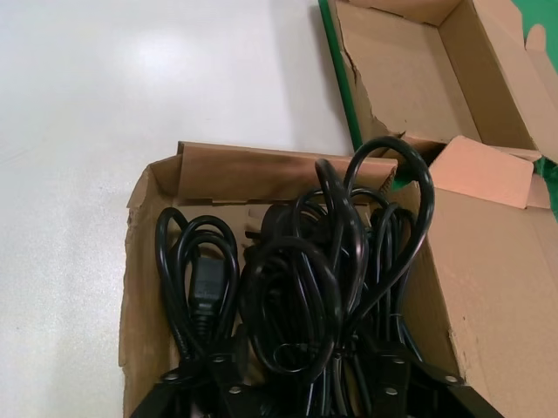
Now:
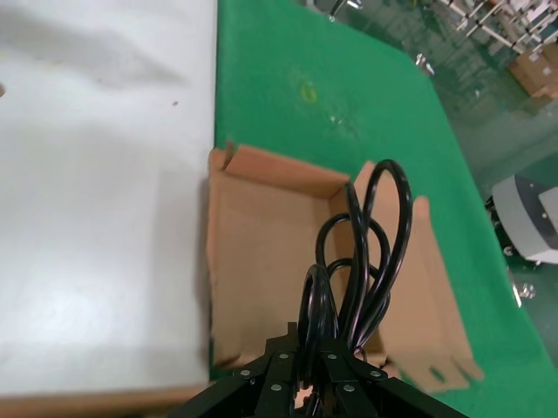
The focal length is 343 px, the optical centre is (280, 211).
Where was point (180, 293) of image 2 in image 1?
[315, 103]
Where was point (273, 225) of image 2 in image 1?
[389, 48]
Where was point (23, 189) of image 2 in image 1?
[148, 9]
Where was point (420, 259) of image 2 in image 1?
[542, 89]
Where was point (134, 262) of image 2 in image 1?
[267, 75]
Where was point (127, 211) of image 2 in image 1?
[248, 30]
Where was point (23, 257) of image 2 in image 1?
[166, 67]
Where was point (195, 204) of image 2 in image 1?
[310, 26]
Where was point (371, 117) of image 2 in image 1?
out of view
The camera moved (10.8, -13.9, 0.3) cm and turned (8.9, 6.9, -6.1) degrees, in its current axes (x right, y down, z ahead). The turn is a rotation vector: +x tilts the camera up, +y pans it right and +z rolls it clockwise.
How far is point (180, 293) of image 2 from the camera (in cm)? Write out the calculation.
Same point in image 1: (315, 103)
Lens distortion: small
With the camera's turn undone = (315, 103) rotated by (-8.9, -6.9, 6.1) degrees = (281, 162)
Parallax in y = 162 − 293 = -131 px
Pixels from centre = 162 − 211 = -49 px
Depth = (focal length × move down − pixels from centre × move ahead) ÷ parallax = (343 × (-13.9) − (-49) × 0.3) ÷ (-131) = (-4767.7 − (-14.7)) ÷ (-131) = -4753 ÷ (-131) = 36.3 cm
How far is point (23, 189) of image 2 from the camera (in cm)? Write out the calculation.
Same point in image 1: (148, 9)
Lens distortion: small
With the camera's turn undone = (148, 9) rotated by (-8.9, -6.9, 6.1) degrees = (130, 53)
Parallax in y = 53 − 189 = -136 px
Pixels from centre = 53 − 211 = -158 px
Depth = (focal length × move down − pixels from centre × move ahead) ÷ parallax = (343 × (-13.9) − (-158) × 0.3) ÷ (-136) = (-4767.7 − (-47.4)) ÷ (-136) = -4720.3 ÷ (-136) = 34.7 cm
